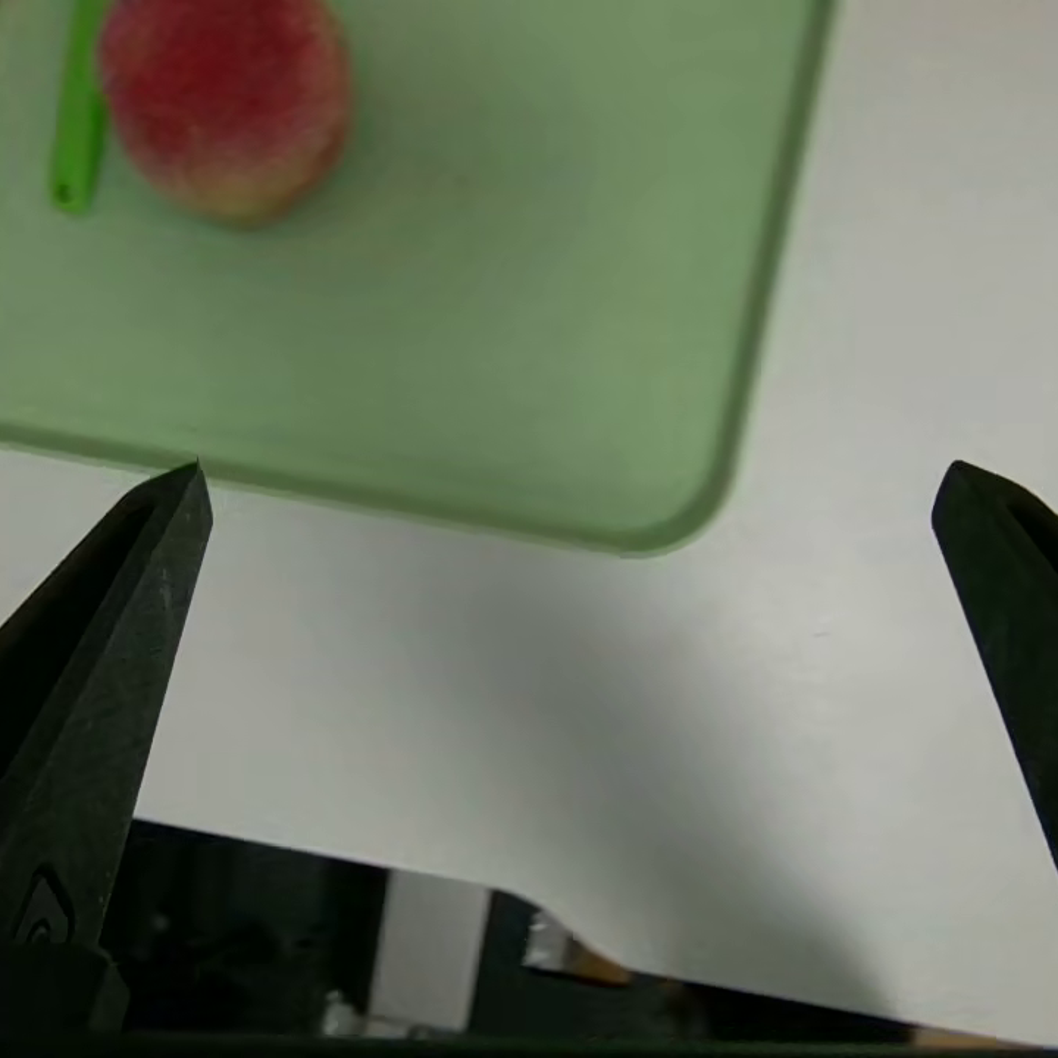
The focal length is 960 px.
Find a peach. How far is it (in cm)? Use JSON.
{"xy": [221, 68], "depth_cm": 25.9}
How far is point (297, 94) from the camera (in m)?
0.273
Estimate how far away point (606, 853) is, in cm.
36.7
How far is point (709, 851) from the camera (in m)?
0.364
